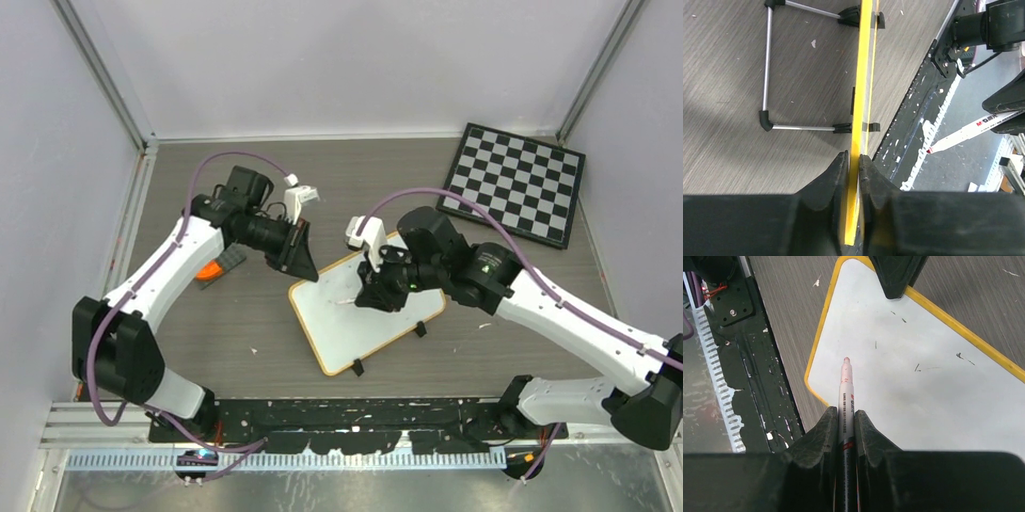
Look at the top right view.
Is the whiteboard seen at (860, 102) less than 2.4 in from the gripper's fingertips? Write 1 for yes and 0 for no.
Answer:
1
